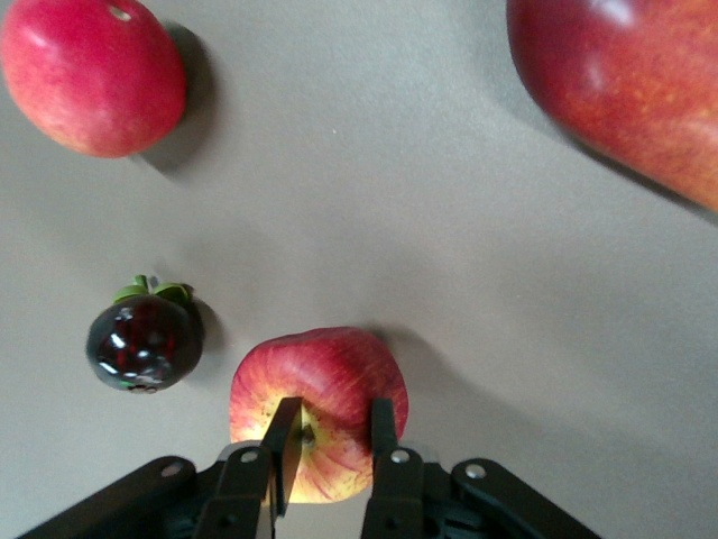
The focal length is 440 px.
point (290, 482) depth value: 14.0 centimetres
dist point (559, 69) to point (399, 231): 9.6 centimetres
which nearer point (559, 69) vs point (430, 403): point (559, 69)
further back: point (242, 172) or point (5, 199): point (5, 199)
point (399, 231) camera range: 20.6 centimetres
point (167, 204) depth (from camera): 26.4 centimetres
